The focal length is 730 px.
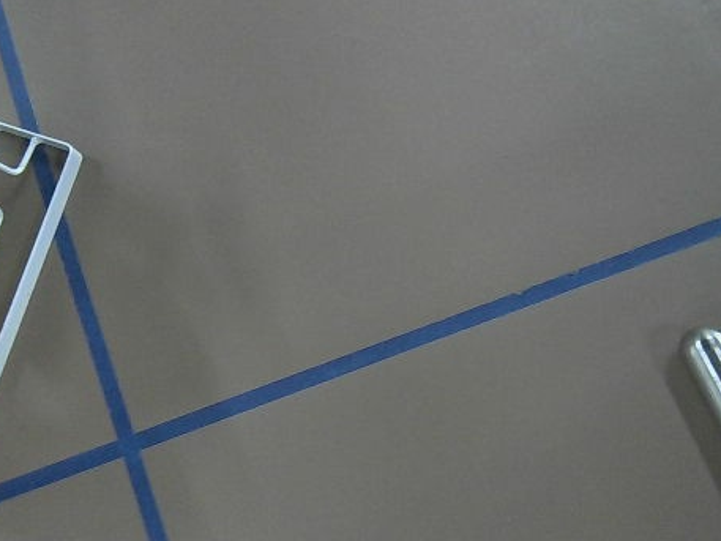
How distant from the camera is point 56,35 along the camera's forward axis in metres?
0.458

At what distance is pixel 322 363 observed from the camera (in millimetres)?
409

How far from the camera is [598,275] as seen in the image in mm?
410

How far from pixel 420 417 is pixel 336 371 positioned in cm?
5.3

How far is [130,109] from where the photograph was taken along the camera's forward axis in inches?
17.55

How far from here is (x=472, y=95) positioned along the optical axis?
43.6 cm

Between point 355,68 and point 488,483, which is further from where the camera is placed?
point 355,68

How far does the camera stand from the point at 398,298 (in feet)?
1.359

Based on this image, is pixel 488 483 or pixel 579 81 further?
pixel 579 81

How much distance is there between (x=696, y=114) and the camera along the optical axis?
426mm

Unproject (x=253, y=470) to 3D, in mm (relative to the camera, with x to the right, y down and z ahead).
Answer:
(-59, 110, 400)

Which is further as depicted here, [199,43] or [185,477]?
[199,43]

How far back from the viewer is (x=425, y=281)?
415 mm

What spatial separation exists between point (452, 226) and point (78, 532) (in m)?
0.269

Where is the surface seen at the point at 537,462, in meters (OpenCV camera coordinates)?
(0.095, 0.103, 0.392)

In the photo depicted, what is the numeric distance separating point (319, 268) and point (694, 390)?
21.6cm

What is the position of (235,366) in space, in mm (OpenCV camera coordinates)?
(-70, 54, 412)

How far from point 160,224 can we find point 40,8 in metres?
0.163

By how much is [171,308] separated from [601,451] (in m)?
0.251

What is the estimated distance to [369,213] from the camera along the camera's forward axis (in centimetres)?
42.5

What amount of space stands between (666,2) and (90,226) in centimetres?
36.6
